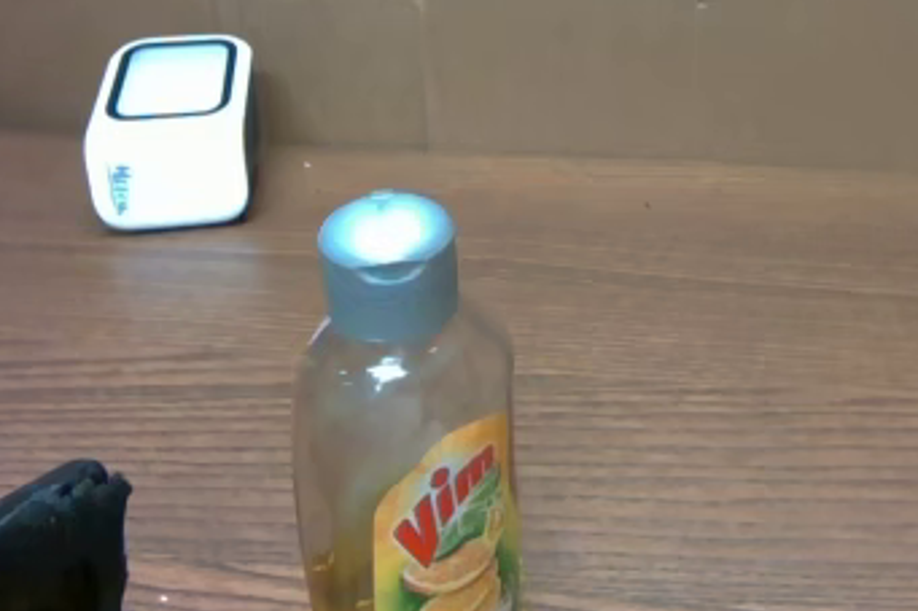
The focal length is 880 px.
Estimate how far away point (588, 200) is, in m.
0.574
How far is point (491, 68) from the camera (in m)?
0.619
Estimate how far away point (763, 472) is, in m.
0.353
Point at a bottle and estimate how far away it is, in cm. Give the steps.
Position in the image: (413, 464)
Edge pixels: (291, 443), (508, 431)
Size in the image = sqrt((508 - 291)^2 + (443 - 431)^2) = 217 px
True size ≈ 5.4 cm
Depth = focal length * true size / size in the image = 880 * 5.4 / 217 = 21.9 cm
